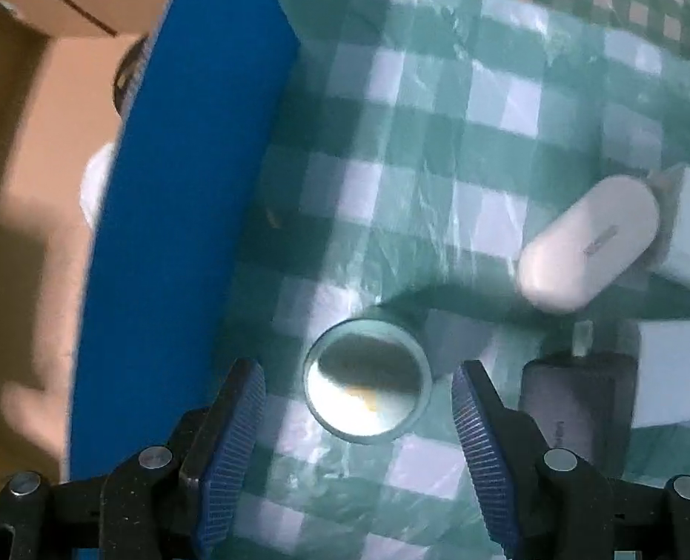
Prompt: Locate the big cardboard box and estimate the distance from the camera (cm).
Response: (183, 192), 15.3 centimeters

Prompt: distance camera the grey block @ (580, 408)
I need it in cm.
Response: 15.0

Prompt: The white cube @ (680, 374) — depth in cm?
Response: 16.1

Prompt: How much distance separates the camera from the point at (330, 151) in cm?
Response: 21.3

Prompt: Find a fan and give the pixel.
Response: fan not found

